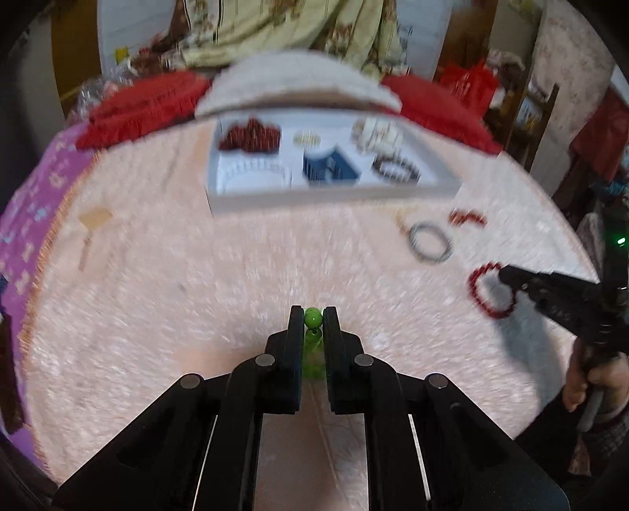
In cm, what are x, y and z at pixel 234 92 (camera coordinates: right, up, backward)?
(-15.0, 32.2, -37.6)

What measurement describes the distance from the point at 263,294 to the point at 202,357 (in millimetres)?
72

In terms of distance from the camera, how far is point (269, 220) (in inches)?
9.63

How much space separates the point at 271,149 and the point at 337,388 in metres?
0.31

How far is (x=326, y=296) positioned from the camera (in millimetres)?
201

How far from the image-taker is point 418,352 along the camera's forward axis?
0.581 feet

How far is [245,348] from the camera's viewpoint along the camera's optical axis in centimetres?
16.7

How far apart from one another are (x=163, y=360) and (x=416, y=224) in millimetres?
291

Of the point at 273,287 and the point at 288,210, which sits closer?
the point at 273,287

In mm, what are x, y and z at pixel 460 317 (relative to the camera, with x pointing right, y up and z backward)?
(146, -58, -199)

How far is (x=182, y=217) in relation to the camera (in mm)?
235

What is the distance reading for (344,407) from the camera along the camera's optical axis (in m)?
0.06

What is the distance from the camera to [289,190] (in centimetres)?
23.8

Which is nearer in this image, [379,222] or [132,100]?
[379,222]

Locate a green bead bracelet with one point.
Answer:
(313, 319)

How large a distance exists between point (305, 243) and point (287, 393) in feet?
0.58

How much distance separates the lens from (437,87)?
0.50 metres

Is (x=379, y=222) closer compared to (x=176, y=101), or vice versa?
(x=379, y=222)
